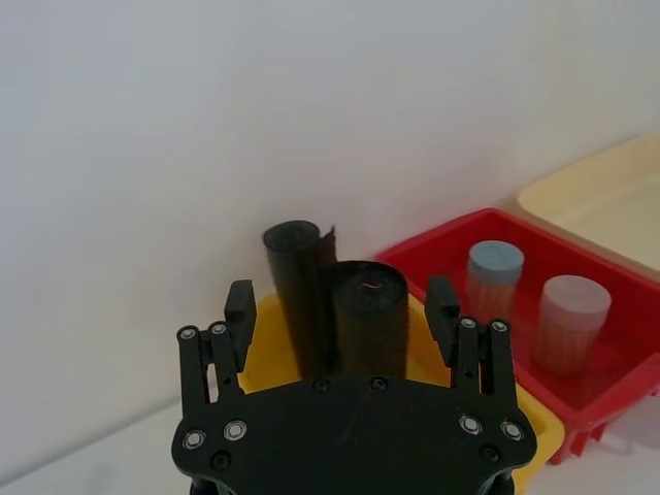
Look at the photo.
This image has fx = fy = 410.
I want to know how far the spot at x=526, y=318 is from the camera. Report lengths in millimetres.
Approx. 438 mm
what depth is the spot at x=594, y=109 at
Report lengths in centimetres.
Approx. 53.7 cm
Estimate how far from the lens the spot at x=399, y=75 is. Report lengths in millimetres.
Approx. 370 mm
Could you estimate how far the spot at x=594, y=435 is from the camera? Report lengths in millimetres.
Approx. 317 mm
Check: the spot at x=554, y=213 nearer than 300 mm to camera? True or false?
False
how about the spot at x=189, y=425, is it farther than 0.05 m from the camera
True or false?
True
